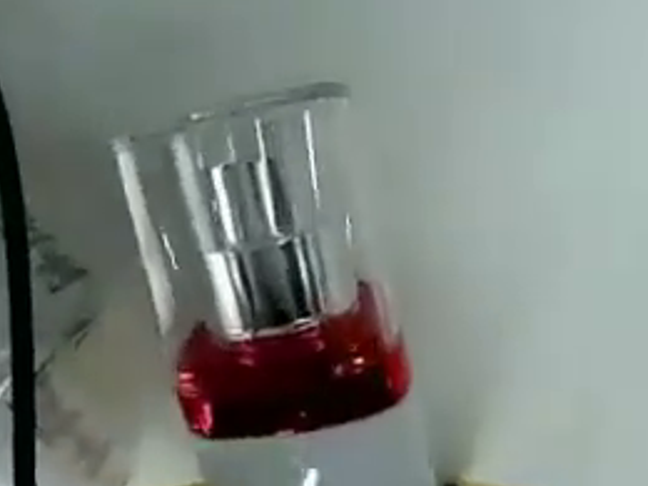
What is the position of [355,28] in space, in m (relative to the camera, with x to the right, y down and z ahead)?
(0.006, -0.043, 0.100)

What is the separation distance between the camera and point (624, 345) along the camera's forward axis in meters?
0.111

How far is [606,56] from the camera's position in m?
0.098

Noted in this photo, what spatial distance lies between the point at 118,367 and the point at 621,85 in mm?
132

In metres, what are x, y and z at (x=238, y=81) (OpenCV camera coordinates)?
(-0.018, -0.033, 0.103)

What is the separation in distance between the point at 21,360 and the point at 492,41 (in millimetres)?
114

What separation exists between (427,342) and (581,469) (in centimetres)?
6.0

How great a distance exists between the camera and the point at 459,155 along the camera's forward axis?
0.104 meters

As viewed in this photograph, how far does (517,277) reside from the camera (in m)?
0.109

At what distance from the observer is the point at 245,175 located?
76 mm

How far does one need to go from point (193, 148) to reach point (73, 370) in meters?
0.060

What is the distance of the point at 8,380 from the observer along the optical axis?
0.288 ft

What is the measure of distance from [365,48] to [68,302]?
3.09 inches

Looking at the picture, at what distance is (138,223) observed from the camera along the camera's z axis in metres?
0.109

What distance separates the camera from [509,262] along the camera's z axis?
108 mm

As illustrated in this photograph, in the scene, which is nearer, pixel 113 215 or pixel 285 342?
pixel 285 342

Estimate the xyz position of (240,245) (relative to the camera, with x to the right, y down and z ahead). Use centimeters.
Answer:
(-1.2, 0.0, 7.7)

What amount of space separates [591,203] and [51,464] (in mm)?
127

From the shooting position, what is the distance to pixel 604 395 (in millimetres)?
114

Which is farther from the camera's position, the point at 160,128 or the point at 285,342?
the point at 160,128
